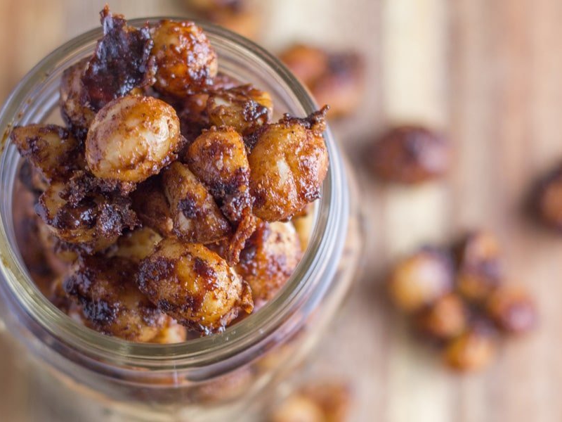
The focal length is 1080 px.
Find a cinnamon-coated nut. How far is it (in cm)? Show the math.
Location: (409, 155)
Endpoints: (368, 157), (449, 152)
Size in pixels = √((449 − 368)² + (157 − 152)²) = 81 px
Real size ≈ 2.3 cm
Depth = focal length × real size ÷ size in pixels = 1080 × 2.3 ÷ 81 = 30.7 cm
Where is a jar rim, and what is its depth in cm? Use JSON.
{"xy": [190, 349], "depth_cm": 18.9}
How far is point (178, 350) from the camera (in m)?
0.189
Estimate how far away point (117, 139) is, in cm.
17.9
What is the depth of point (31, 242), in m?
0.215
